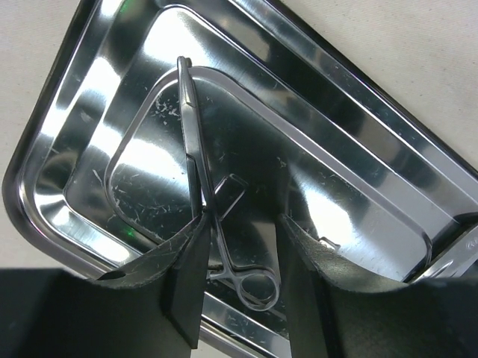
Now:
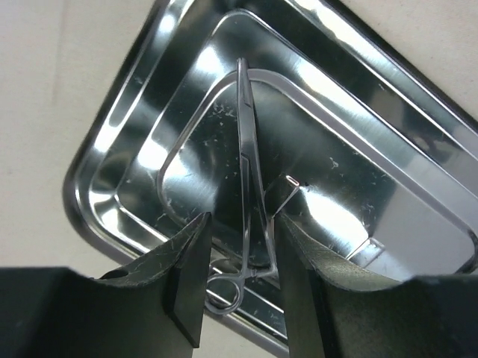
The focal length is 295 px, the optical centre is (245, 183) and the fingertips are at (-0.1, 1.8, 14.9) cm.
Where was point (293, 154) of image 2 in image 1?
[240, 155]
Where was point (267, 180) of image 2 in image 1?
[214, 181]
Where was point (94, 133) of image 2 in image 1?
[33, 134]
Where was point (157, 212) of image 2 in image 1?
[107, 213]
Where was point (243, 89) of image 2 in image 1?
[185, 89]
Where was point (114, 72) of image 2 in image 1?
[49, 71]
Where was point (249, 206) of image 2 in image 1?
[197, 208]
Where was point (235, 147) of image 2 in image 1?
[180, 147]
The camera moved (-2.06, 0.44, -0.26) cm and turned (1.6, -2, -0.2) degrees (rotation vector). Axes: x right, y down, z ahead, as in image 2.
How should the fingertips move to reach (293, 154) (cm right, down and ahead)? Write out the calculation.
Same point in image 1: (240, 155)
Lens distortion: small
With the camera's turn undone = (240, 155) rotated by (-1.6, 2, 0.2) degrees = (250, 163)
Shift in x = 250 - 293 = -43 px
Pixels from centre = 250 - 245 = 5 px
Depth = (focal length * move right - pixels from centre * move ahead) / shift = (295 * (-2.06) - 5 * (-0.26)) / (-43) = (-607.7 - (-1.3)) / (-43) = -606.4 / (-43) = 14.1 cm
Right of the camera = (x - centre x) * depth / focal length = (293 - 245) * 14.1 / 295 = 2.3 cm
Down from the camera = (y - centre y) * depth / focal length = (154 - 183) * 14.1 / 295 = -1.4 cm
Offset = (right, down, depth) - fingertips = (2.3, -1.4, 14.1) - (-0.1, 1.8, 14.9) = (2.4, -3.2, -0.8) cm
Between the fingers? no
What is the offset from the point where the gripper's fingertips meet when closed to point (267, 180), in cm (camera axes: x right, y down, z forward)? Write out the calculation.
Same point in image 1: (214, 181)
Lens distortion: small
With the camera's turn undone = (214, 181) rotated by (-1.6, 2, 0.2) degrees = (224, 189)
Shift in x = 224 - 267 = -43 px
Pixels from centre = 224 - 245 = -21 px
Depth = (focal length * move right - pixels from centre * move ahead) / shift = (295 * (-2.06) - (-21) * (-0.26)) / (-43) = (-607.7 - 5.46) / (-43) = -613.16 / (-43) = 14.3 cm
Right of the camera = (x - centre x) * depth / focal length = (267 - 245) * 14.3 / 295 = 1.1 cm
Down from the camera = (y - centre y) * depth / focal length = (180 - 183) * 14.3 / 295 = -0.1 cm
Offset = (right, down, depth) - fingertips = (1.1, -0.1, 14.3) - (-0.1, 1.8, 14.9) = (1.2, -1.9, -0.6) cm
Between the fingers? maybe
